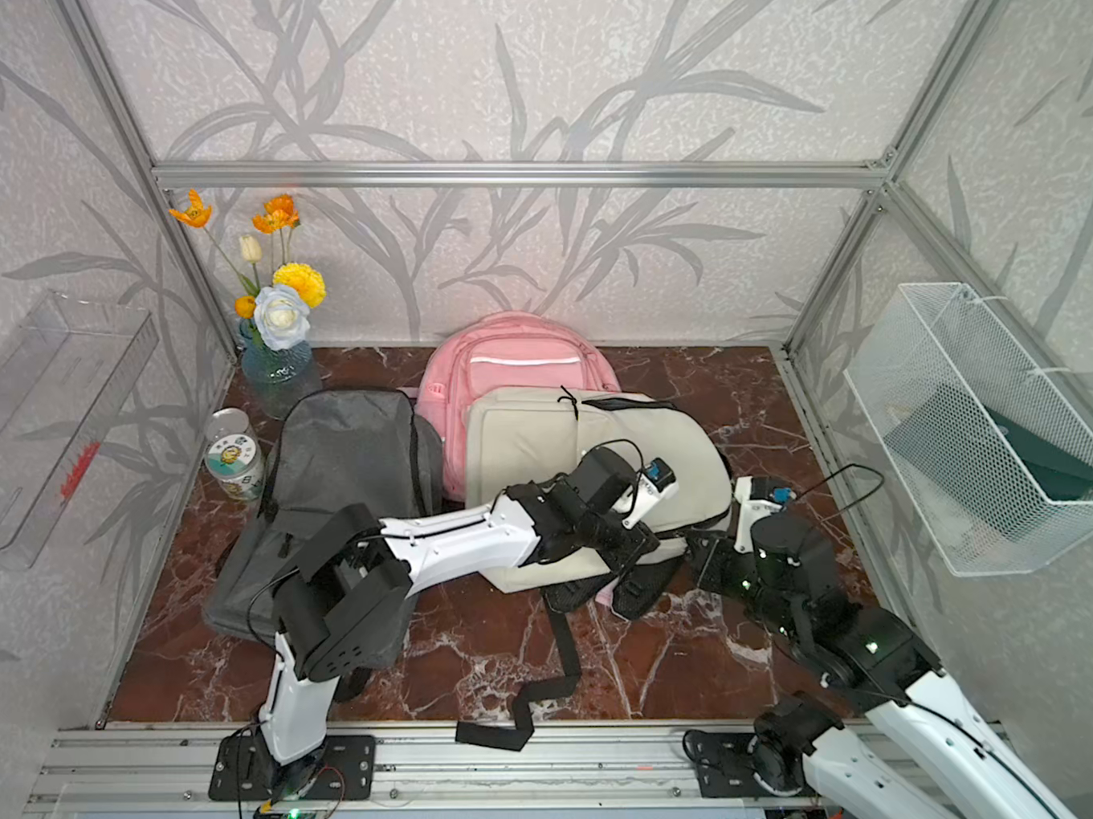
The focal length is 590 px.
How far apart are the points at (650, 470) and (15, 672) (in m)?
0.811
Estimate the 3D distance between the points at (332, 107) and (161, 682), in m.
0.873
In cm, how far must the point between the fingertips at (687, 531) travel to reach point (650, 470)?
10.7
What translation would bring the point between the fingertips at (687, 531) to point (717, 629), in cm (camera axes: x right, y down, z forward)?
7.7, 16.4, 9.7
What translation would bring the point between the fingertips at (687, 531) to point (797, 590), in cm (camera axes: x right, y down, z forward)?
3.1, 0.7, -21.4
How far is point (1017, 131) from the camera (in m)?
0.759
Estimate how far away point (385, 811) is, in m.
0.731
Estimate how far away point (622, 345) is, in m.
1.238
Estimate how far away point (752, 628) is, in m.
0.866
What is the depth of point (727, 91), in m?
0.889
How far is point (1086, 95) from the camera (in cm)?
67.2
